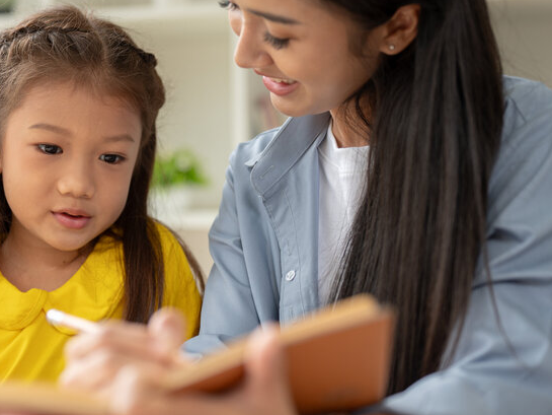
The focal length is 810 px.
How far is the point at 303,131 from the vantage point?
49.7 inches

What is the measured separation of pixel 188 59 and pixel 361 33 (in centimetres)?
164

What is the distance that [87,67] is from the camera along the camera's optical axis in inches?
49.7

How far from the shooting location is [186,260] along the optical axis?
1380 mm

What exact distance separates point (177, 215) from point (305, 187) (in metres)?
1.04

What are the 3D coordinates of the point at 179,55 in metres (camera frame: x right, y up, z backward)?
(-0.31, 0.48, -2.59)

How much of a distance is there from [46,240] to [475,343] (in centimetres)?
72

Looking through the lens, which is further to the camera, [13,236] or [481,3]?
[13,236]

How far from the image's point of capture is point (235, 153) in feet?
4.25

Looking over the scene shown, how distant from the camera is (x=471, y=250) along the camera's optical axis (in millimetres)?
879

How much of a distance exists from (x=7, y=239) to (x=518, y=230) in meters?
0.84

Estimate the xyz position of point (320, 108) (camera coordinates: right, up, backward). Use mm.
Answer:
(59, 132, -1093)

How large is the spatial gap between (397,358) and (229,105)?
1.75 meters

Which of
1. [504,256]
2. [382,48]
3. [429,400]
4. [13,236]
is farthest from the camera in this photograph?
[13,236]

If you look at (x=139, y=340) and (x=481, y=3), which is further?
(x=481, y=3)

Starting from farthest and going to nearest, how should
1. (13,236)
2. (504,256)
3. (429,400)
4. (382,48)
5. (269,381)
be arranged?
(13,236), (382,48), (504,256), (429,400), (269,381)

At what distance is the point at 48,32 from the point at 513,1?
125cm

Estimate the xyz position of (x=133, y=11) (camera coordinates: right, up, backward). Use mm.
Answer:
(-388, 531, -2209)

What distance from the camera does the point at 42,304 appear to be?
1234mm

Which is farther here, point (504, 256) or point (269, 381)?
point (504, 256)

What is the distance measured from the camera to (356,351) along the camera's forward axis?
0.58 metres

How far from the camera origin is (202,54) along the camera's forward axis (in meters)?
2.59

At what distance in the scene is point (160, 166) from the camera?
7.17 ft
